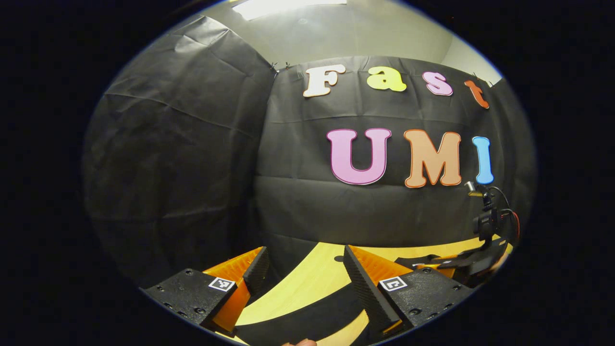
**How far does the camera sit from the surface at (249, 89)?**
It's 66.1 cm away.

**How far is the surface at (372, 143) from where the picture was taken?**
Estimated at 64.4 cm.

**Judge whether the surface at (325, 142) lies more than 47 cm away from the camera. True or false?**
True.

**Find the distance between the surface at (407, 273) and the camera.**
I'd estimate 6.8 cm.

